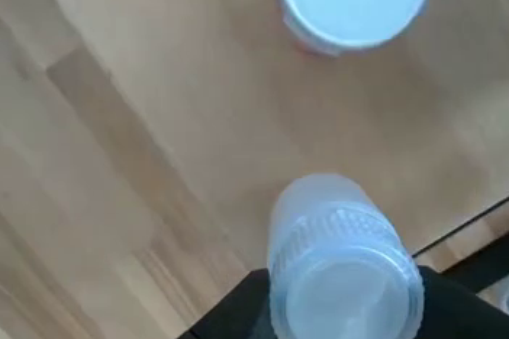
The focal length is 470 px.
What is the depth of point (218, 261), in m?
0.31
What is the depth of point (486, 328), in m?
0.07
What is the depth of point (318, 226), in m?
0.10
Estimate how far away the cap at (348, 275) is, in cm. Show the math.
Actual span ≈ 2.8 cm
Edges: (270, 275), (419, 275)
Apparent span = 419 - 270 = 149 px
Depth = focal length × actual span / apparent span = 470 × 2.8 / 149 = 8.8 cm
